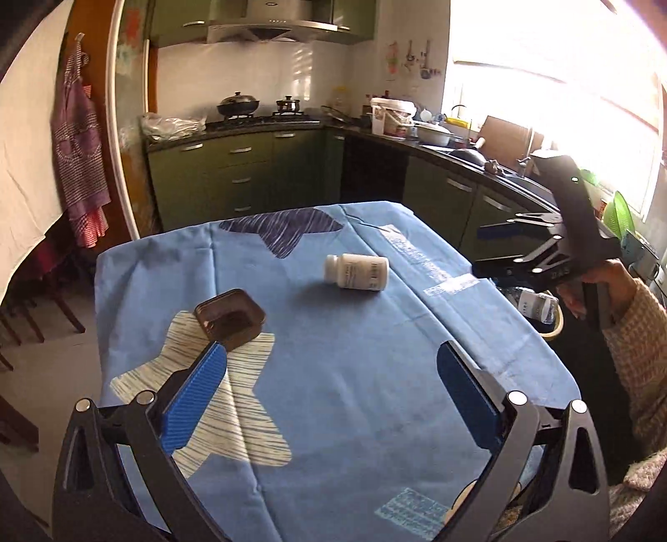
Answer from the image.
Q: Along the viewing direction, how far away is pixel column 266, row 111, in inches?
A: 74.0 in
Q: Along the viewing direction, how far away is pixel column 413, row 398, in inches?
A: 9.1 in
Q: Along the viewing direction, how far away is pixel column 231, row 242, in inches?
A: 16.6 in
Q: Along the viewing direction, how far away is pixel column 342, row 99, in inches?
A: 80.1 in
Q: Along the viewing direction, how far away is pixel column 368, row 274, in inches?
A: 13.0 in
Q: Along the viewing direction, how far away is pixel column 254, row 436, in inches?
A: 7.5 in
